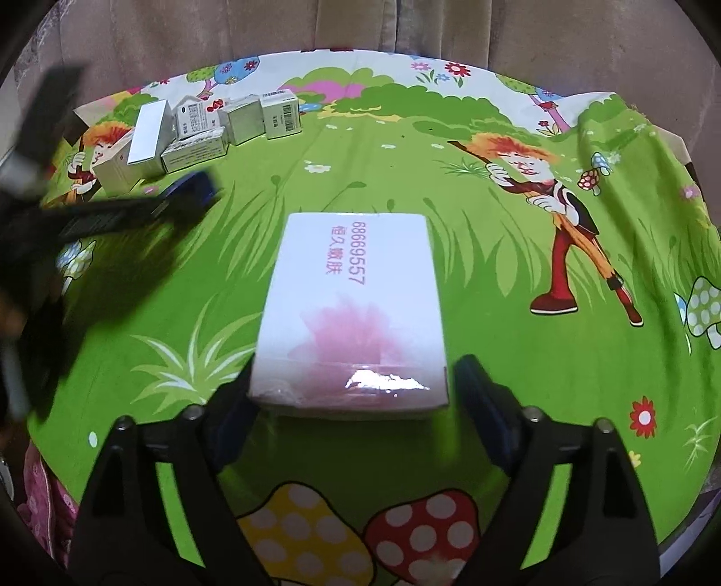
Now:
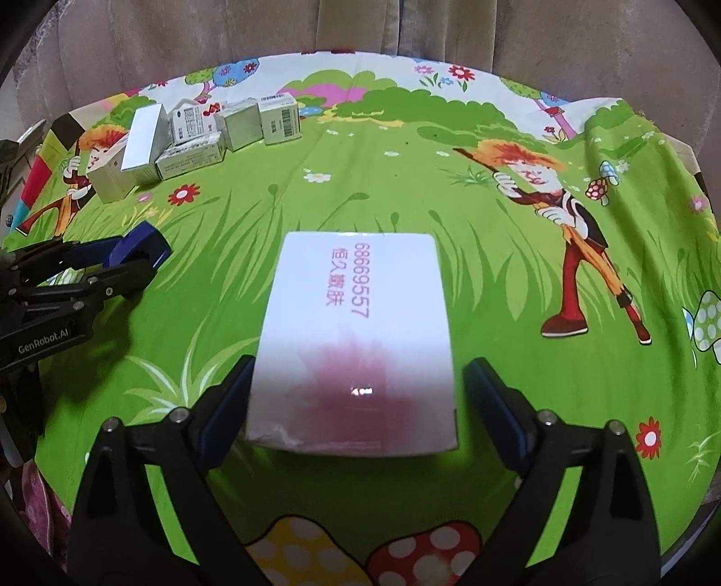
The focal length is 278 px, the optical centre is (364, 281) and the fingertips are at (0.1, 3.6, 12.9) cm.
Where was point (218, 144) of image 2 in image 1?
[221, 138]
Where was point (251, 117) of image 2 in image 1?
[254, 112]
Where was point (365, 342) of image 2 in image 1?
[361, 305]
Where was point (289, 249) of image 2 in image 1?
[291, 227]
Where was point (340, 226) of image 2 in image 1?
[339, 209]
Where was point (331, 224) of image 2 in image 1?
[330, 209]
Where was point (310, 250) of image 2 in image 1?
[311, 227]
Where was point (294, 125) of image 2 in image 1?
[294, 120]
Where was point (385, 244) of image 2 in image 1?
[380, 223]
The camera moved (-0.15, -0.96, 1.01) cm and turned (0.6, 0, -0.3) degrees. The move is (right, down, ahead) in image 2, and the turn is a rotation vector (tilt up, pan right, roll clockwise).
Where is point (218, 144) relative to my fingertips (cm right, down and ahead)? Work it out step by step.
Match in image 1: (221, 138)
Lens distortion: too large to triangulate
Depth: about 22.1 cm
Right of the camera: about -14.4 cm
Down from the camera: about -13.5 cm
From the fingertips = (right, down, depth) - fingertips = (-14.4, -13.5, 22.1) - (0.1, 3.6, 12.9) = (-14.5, -17.1, 9.2) cm
Is that point where the fingertips would close? no
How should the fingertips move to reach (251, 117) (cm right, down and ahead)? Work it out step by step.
Match in image 1: (254, 112)
Lens distortion: too large to triangulate
Depth: about 23.4 cm
Right of the camera: about -11.7 cm
Down from the camera: about -17.0 cm
From the fingertips = (right, down, depth) - fingertips = (-11.7, -17.0, 23.4) - (0.1, 3.6, 12.9) = (-11.8, -20.6, 10.5) cm
Is that point where the fingertips would close? no
